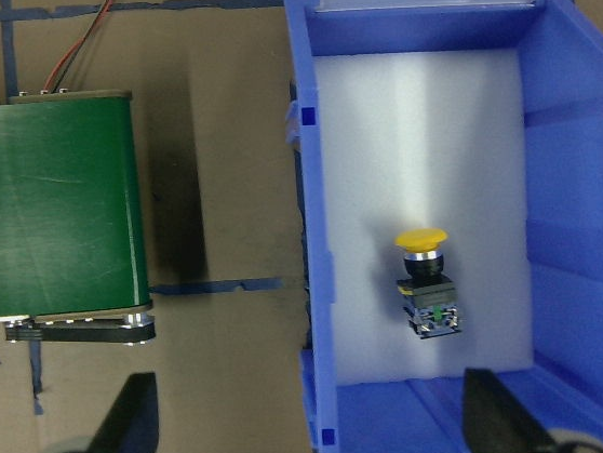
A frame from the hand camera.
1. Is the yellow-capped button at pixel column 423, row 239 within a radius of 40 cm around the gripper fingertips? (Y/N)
Y.
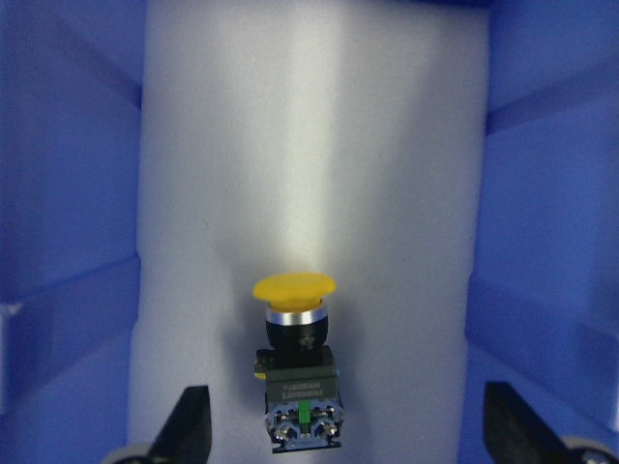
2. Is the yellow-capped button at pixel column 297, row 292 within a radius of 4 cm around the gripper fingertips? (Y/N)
N.
